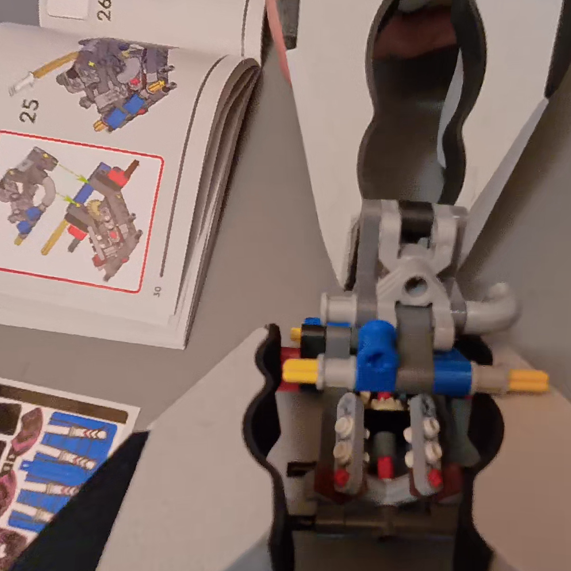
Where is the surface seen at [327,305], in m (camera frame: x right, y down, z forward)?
(0.010, 0.005, 0.105)

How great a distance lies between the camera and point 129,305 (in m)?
0.191

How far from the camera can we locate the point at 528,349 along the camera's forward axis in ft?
0.513

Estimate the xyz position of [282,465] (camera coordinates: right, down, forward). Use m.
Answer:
(-0.001, 0.063, 0.155)

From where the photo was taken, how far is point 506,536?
0.060m

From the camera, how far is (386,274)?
0.104 meters

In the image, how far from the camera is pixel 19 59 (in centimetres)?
22.7

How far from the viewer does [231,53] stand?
0.794ft

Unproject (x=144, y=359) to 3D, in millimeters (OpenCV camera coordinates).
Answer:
(-51, 30, 184)

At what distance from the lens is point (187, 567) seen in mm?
64

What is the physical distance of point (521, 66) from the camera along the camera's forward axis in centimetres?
13.0

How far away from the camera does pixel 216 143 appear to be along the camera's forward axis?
206mm
